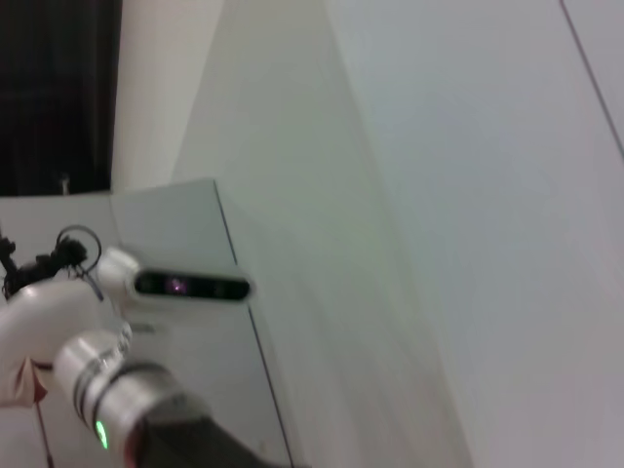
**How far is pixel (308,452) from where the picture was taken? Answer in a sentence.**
Pixel (308,452) appears at a camera distance of 1.535 m.

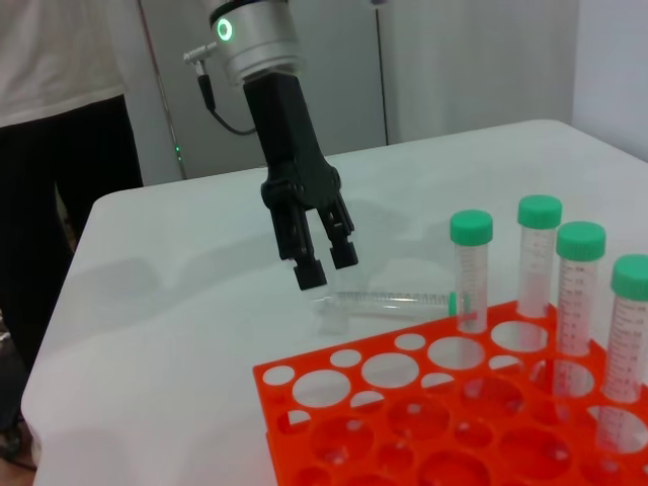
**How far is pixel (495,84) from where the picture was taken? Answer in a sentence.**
Pixel (495,84) appears at a camera distance of 1.075 m.

